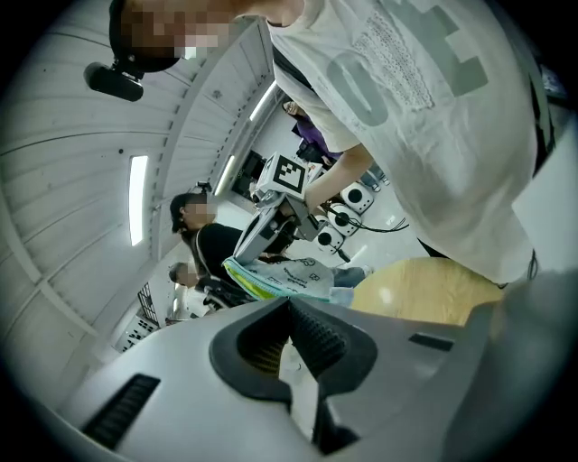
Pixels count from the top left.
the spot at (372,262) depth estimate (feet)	4.4
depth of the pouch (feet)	0.7
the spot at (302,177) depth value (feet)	0.8
